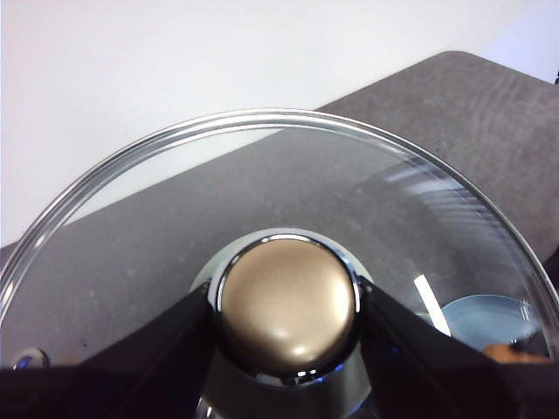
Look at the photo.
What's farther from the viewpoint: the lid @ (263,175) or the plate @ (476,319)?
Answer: The lid.
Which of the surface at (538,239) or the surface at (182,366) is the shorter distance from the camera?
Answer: The surface at (182,366).
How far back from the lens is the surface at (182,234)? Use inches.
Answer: Approximately 27.4 inches.
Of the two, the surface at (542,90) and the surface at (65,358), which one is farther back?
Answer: The surface at (542,90).
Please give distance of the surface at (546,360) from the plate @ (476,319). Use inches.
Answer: Approximately 15.8 inches.
